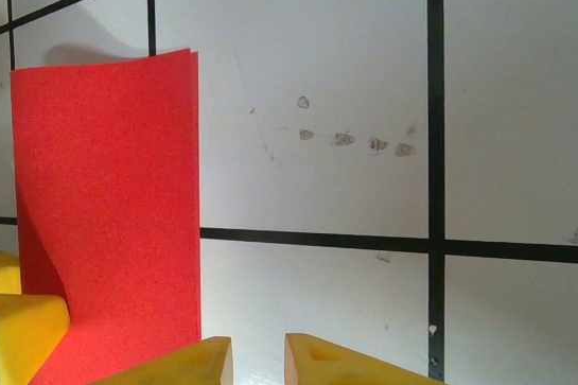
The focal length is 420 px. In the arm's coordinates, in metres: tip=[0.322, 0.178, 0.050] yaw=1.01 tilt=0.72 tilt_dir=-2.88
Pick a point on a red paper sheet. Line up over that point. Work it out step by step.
Red paper sheet: pixel (105, 135)
Spot straight below the gripper: (327, 317)
Gap right in the picture: about -0.090 m
Gap up in the picture: about 0.064 m
Picture right, in the arm's axes = (cos(yaw), sin(yaw)) = (cos(1.01), sin(1.01)) = (0.532, 0.847)
Picture up, in the arm's axes = (-sin(yaw), cos(yaw)) = (-0.847, 0.532)
Move = gap right * picture right + gap up * picture up = -0.090 * (0.532, 0.847) + 0.064 * (-0.847, 0.532) = (-0.102, -0.042) m
Target = tip + move = (0.322, 0.178) + (-0.102, -0.042) = (0.220, 0.136) m
Distance to move = sqrt((-0.102)^2 + (-0.042)^2) = 0.110 m
Lined up to begin with (within 0.02 m)? 0.110 >= 0.02, so no
